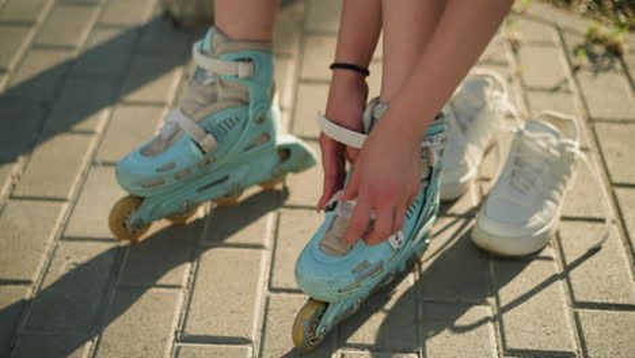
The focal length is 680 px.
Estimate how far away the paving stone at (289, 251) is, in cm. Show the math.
Endpoints: (301, 209), (289, 289)
Actual span ~ 25.7 cm
Span in the image = sqrt((301 - 289)**2 + (289 - 209)**2) = 81 px
Distance from the camera = focal length * actual span / span in the image = 680 * 25.7 / 81 = 215.8 cm
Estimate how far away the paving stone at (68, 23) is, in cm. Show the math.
Endpoints: (35, 42), (93, 8)
Actual span ~ 30.6 cm
Span in the image = sqrt((93 - 35)**2 + (42 - 8)**2) = 67 px
Distance from the camera = focal length * actual span / span in the image = 680 * 30.6 / 67 = 310.6 cm
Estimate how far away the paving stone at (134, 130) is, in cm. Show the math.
Endpoints: (96, 159), (163, 108)
Actual span ~ 31.7 cm
Span in the image = sqrt((163 - 96)**2 + (159 - 108)**2) = 84 px
Distance from the camera = focal length * actual span / span in the image = 680 * 31.7 / 84 = 256.6 cm
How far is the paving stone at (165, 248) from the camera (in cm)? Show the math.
Endpoints: (118, 282), (202, 220)
Actual span ~ 32.2 cm
Span in the image = sqrt((202 - 118)**2 + (282 - 220)**2) = 104 px
Distance from the camera = focal length * actual span / span in the image = 680 * 32.2 / 104 = 210.5 cm
